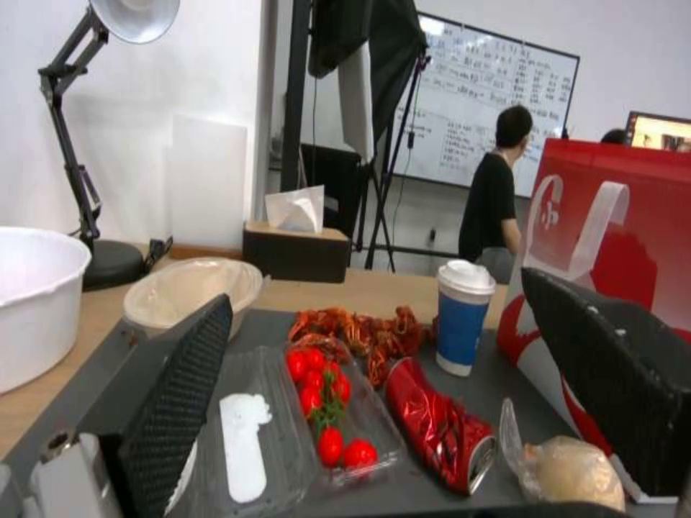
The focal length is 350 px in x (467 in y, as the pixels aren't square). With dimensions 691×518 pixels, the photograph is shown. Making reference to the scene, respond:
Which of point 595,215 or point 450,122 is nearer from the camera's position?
point 595,215

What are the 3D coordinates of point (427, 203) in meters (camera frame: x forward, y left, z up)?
(3.154, -0.726, 0.421)

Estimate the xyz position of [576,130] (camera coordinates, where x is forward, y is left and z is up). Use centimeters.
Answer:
(314.8, -204.6, 91.4)

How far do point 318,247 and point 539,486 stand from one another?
517 mm

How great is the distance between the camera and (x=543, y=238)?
1.787ft

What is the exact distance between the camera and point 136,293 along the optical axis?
454mm

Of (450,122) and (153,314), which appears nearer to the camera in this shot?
(153,314)

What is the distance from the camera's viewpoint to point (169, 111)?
74.6 cm

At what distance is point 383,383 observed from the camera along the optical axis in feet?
1.635

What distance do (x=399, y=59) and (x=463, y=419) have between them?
4.065ft

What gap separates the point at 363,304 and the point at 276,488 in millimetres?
426

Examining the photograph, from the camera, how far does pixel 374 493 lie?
35.3cm

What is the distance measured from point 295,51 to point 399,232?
2369 millimetres

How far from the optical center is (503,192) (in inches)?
81.86

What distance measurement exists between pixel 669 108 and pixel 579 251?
13.376 feet

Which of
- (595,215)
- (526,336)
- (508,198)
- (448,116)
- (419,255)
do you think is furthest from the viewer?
(419,255)

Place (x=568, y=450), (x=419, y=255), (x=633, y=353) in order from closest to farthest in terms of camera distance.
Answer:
1. (x=633, y=353)
2. (x=568, y=450)
3. (x=419, y=255)

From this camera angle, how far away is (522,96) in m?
2.917

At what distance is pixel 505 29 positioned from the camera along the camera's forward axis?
280.2cm

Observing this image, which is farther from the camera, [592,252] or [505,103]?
[505,103]

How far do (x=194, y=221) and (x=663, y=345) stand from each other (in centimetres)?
78.6

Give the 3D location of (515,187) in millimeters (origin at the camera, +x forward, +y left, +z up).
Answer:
(3129, -1498, 529)

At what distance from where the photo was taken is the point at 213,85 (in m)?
0.749
